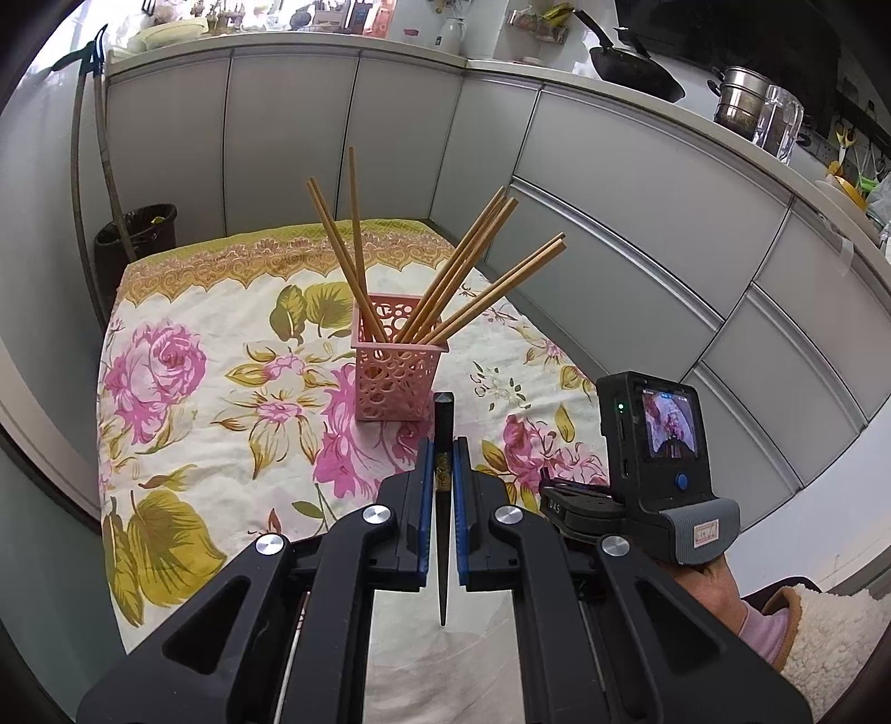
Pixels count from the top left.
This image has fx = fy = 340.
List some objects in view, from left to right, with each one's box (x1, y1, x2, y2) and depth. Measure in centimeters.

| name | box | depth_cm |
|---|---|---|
| wooden chopstick | [307, 178, 389, 343] | 29.5 |
| pink plastic basket | [351, 294, 448, 421] | 29.2 |
| wooden chopstick | [395, 187, 506, 343] | 31.3 |
| wooden chopstick | [412, 198, 518, 342] | 27.5 |
| wooden chopstick | [420, 233, 566, 344] | 25.5 |

